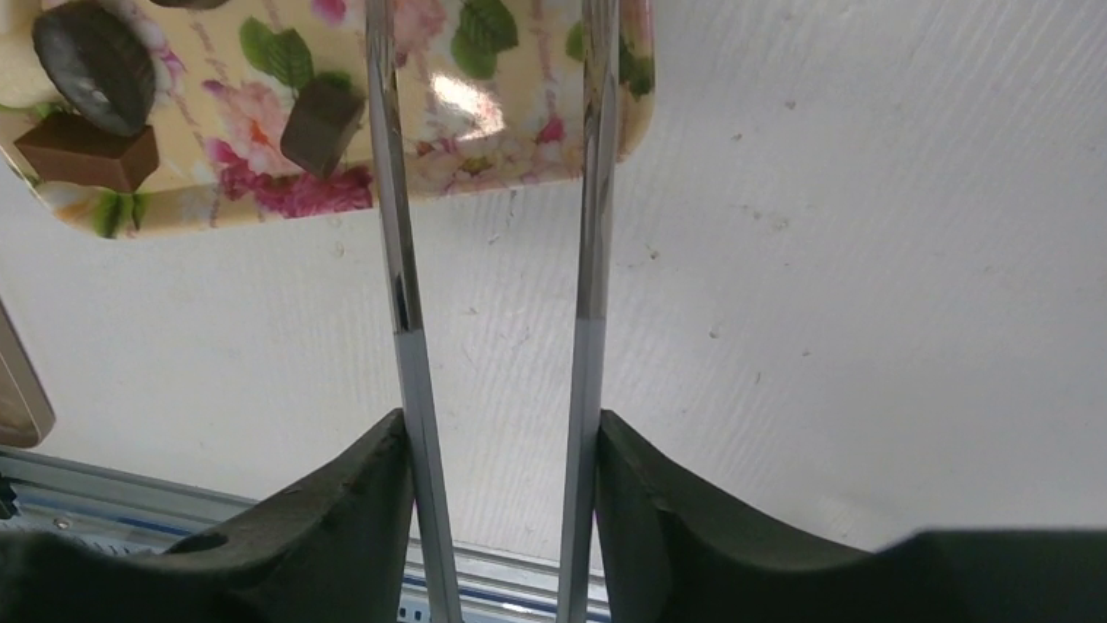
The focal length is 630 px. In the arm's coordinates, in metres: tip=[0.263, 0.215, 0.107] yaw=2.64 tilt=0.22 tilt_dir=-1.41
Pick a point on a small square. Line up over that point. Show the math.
Small square: pixel (324, 127)
Where the gripper would land: (542, 224)
Gap right in the image ~ -0.062 m
Gap up in the image ~ 0.040 m
Image right, in the arm's axes = (cos(yaw), sin(yaw)) = (cos(2.64), sin(2.64)) = (-0.877, 0.481)
Image up, in the arm's axes = (-sin(yaw), cos(yaw)) = (-0.481, -0.877)
Move = gap right * image right + gap up * image up = -0.062 * (-0.877, 0.481) + 0.040 * (-0.481, -0.877) = (0.035, -0.065) m
Target = tip + move = (0.263, 0.215) + (0.035, -0.065) = (0.298, 0.150) m
Distance to move = sqrt(0.035**2 + (-0.065)**2) = 0.074 m
Lined up before moving (within 0.02 m)? 0.074 >= 0.02, so no
